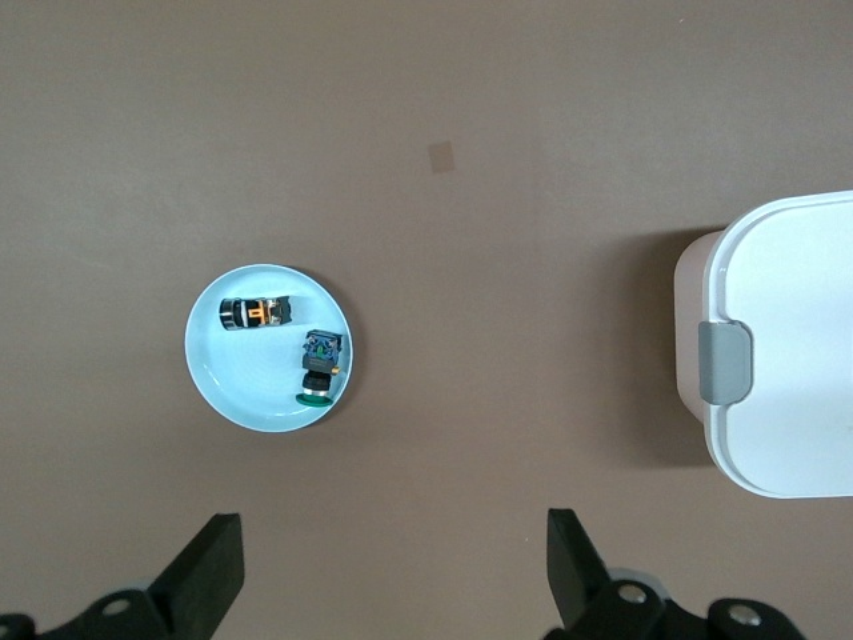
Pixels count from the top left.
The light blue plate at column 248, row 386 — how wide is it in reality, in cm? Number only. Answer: 18
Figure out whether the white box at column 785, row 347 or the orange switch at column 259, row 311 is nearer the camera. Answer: white box
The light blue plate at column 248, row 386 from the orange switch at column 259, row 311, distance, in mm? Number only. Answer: 102
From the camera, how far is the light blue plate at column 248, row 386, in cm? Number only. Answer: 58
